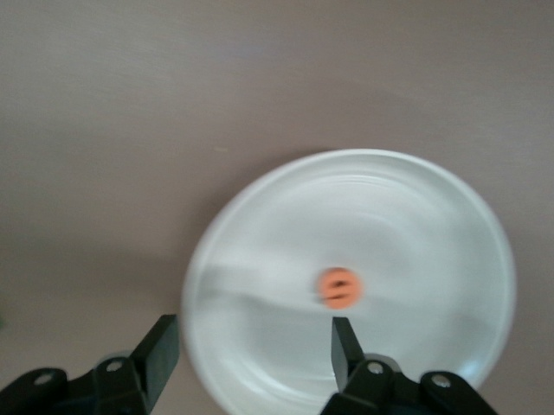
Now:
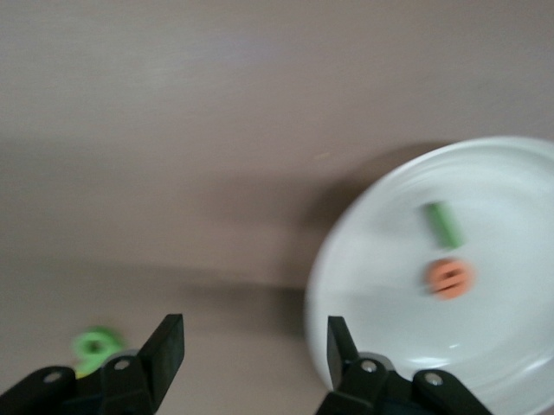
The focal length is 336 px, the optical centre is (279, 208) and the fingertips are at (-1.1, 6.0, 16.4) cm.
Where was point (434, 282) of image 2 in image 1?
[324, 291]
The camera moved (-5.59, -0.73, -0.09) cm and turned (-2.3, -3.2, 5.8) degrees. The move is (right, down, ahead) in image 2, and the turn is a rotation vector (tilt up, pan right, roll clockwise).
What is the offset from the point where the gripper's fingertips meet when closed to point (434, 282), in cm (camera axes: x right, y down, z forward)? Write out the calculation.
In image 1: (324, 291)
Lens distortion: small
Corrected for the turn = (324, 291) rotated by (2.3, 3.2, -5.8) degrees = (350, 272)
Shift in x = 350 − 434 = -84 px
Pixels from centre = 350 − 279 = 71 px
Depth = (focal length × move right − pixels from centre × move ahead) / shift = (336 × (-5.59) − 71 × (-0.09)) / (-84) = (-1878.24 − (-6.39)) / (-84) = -1871.85 / (-84) = 22.3 cm
Right of the camera = (x − centre x) × depth / focal length = (434 − 279) × 22.3 / 336 = 10.3 cm
Down from the camera = (y − centre y) × depth / focal length = (282 − 208) × 22.3 / 336 = 4.9 cm
Offset = (right, down, depth) − fingertips = (10.3, 4.9, 22.3) − (-1.1, 6.0, 16.4) = (11.4, -1.1, 5.9) cm
Between the fingers? no
